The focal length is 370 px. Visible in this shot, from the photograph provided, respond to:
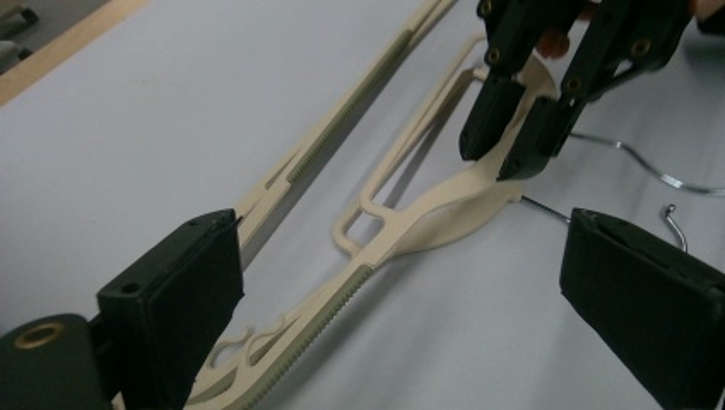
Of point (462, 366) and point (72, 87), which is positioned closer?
point (462, 366)

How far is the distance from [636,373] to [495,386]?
0.094m

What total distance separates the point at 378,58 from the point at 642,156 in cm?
18.0

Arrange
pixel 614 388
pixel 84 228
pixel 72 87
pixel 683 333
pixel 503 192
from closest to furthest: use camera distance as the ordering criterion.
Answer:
pixel 683 333
pixel 614 388
pixel 503 192
pixel 84 228
pixel 72 87

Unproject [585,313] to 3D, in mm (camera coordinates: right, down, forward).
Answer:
(53, 26, 88)

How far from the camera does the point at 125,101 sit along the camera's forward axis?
29.3 centimetres

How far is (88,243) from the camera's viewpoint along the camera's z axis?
8.91 inches

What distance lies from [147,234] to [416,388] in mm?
177

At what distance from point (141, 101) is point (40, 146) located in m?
0.079

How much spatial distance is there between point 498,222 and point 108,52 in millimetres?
362

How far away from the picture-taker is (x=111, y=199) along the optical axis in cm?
24.2

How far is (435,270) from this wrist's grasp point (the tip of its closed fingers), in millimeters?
84

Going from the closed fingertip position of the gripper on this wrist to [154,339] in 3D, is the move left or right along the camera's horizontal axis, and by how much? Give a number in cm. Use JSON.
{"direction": "left", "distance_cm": 4.4}

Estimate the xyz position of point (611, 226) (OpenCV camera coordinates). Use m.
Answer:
(0.054, 0.005, 0.080)

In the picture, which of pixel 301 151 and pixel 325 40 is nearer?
pixel 301 151

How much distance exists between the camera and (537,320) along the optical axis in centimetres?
16.9

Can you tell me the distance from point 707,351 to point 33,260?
1.001 ft

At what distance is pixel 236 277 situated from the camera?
91mm

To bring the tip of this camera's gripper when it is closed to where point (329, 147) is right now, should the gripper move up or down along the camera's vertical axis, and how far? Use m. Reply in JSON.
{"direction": "up", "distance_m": 0.045}

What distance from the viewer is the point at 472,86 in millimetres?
250

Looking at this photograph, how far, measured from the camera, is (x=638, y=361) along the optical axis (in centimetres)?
7.4

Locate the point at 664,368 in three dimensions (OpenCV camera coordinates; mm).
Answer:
(56, 30, 68)

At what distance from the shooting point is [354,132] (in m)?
0.244

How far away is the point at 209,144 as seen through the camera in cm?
25.6

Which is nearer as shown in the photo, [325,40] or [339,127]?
[339,127]

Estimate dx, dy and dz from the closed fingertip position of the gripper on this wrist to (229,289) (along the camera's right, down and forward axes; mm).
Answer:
(-41, 13, -26)

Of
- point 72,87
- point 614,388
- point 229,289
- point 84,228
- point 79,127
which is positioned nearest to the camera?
point 229,289
